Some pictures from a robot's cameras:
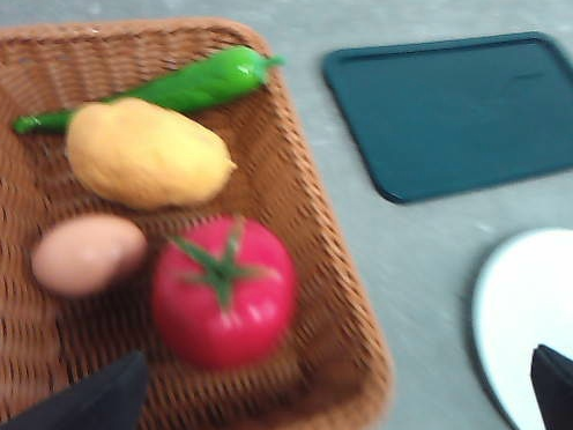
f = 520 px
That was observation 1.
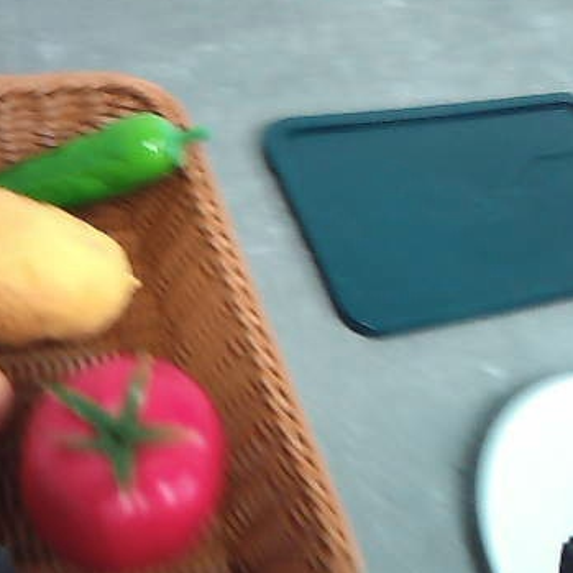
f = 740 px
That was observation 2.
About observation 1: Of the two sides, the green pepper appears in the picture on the left.
